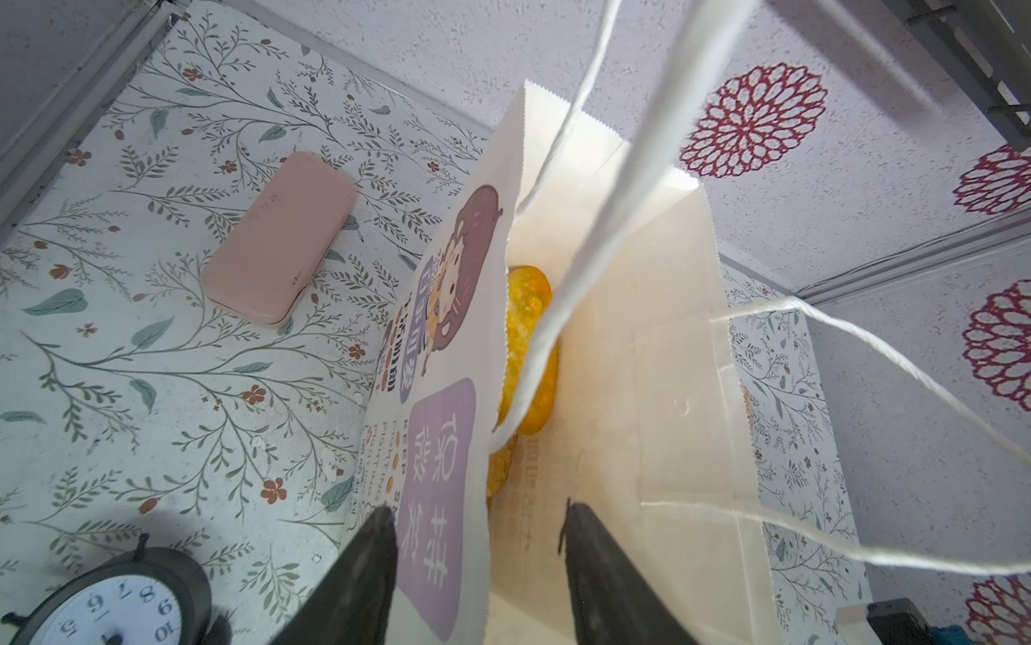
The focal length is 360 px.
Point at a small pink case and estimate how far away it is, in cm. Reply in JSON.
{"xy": [280, 234], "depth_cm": 32.8}
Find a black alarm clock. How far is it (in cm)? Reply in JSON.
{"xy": [111, 609], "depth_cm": 22.0}
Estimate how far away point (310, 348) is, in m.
0.338
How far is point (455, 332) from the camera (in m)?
0.144
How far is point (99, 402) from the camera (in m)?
0.267
